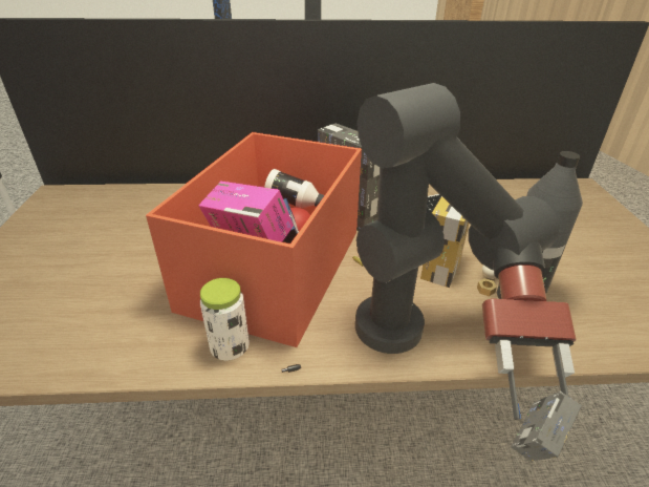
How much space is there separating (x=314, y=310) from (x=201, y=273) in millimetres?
221

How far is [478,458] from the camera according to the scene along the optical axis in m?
1.37

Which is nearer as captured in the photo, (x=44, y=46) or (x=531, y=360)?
(x=531, y=360)

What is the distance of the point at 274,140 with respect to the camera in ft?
3.27

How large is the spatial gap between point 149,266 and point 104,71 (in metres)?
0.53

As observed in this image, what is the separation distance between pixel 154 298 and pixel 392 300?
1.562 ft

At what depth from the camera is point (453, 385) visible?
2.430 feet

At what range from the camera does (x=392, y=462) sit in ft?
4.45

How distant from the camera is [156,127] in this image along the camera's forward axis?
1.20 m

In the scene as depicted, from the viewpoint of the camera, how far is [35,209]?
115.1cm

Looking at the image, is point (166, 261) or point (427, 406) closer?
point (166, 261)

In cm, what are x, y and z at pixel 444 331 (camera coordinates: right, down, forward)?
(22.2, 16.2, 81.7)

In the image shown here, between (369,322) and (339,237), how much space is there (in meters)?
0.21

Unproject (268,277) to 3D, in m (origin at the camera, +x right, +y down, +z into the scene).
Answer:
(-0.089, 0.054, 0.707)

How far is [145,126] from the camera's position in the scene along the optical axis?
120.0 cm

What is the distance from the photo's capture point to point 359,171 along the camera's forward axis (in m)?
0.97

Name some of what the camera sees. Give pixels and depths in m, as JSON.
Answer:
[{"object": "jar", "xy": [224, 318], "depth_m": 0.696}, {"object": "bottle", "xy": [294, 189], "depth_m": 0.953}, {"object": "box", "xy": [546, 427], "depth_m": 0.531}]

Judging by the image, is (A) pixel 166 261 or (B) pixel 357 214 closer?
(A) pixel 166 261
